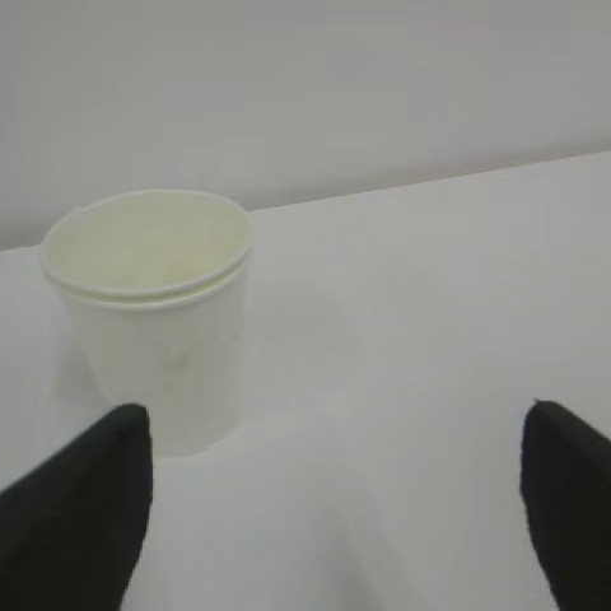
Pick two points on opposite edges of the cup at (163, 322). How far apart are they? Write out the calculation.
Real size ≈ 5.8 cm
Edges: (71, 318), (242, 327)
Size in the image = sqrt((242 - 71)^2 + (327 - 318)^2) = 171 px
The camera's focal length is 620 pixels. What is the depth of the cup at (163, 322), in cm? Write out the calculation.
Depth = focal length * real size / size in the image = 620 * 5.8 / 171 = 21.0 cm
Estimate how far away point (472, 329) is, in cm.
31.9
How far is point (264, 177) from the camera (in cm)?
44.3
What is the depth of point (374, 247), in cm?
38.7
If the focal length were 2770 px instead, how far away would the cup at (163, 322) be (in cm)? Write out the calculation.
Depth = focal length * real size / size in the image = 2770 * 5.8 / 171 = 94.0 cm
